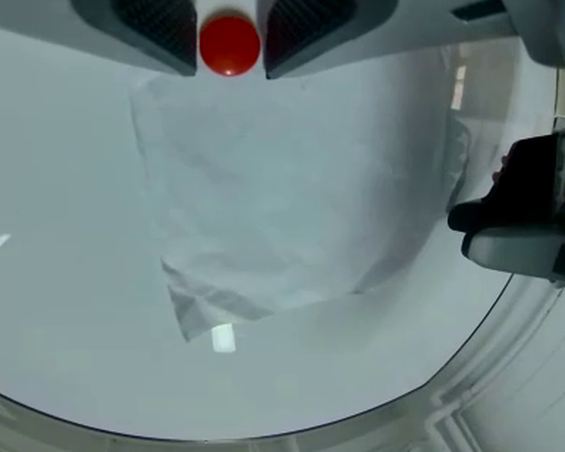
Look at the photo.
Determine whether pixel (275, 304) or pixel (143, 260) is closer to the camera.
Pixel (143, 260).
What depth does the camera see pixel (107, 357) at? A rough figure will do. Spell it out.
Seventeen centimetres.
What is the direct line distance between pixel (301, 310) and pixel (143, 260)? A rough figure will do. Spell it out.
Fourteen centimetres.
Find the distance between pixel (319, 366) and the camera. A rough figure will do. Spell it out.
Twenty-seven centimetres.
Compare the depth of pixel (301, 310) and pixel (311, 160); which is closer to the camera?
Pixel (311, 160).
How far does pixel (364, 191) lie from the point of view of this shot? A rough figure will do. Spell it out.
Sixteen centimetres.
